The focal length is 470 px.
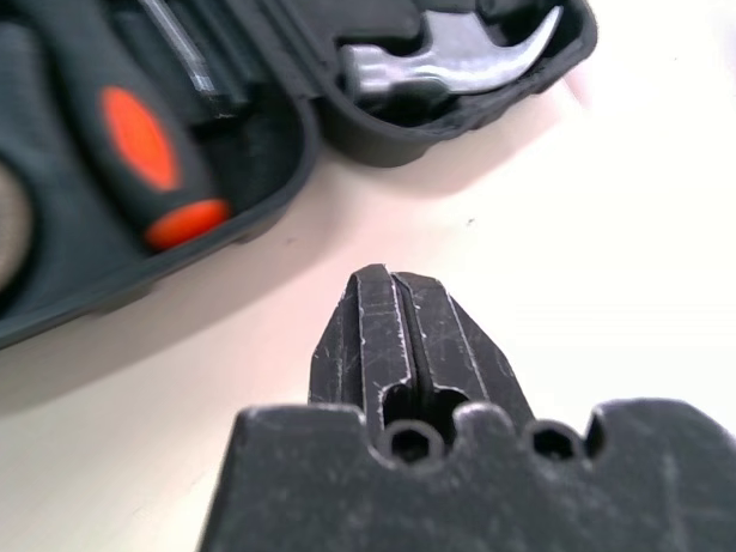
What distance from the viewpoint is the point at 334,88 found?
0.504 feet

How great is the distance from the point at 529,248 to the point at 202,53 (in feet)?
0.45

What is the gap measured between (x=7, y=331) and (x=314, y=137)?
0.09 meters

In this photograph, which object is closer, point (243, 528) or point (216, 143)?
point (243, 528)

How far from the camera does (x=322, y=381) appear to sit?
6.7 cm

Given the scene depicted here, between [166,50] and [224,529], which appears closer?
[224,529]

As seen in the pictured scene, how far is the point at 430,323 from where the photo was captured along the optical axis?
0.07 meters

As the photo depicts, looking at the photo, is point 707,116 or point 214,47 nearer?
point 214,47

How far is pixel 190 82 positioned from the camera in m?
0.14

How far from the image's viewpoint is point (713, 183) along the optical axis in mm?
243

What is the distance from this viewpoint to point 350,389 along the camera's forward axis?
0.06 meters

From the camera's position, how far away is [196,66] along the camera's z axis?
0.474ft

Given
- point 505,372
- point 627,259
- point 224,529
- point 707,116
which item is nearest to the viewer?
point 224,529

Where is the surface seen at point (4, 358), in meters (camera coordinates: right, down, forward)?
(-0.090, 0.021, 0.114)

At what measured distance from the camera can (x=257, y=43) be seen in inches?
5.79

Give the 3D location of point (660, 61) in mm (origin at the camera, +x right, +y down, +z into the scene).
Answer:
(164, -121, 265)

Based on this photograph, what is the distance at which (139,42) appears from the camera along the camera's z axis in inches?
5.65

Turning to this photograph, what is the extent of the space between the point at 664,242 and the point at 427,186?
11.9cm

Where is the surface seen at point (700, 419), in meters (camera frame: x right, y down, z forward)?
(0.036, 0.016, 0.052)

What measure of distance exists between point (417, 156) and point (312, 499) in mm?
149

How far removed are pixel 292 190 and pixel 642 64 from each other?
0.756 ft

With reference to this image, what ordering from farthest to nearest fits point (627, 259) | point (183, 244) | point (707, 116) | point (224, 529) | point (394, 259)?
1. point (707, 116)
2. point (627, 259)
3. point (394, 259)
4. point (183, 244)
5. point (224, 529)

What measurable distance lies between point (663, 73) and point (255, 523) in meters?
0.31
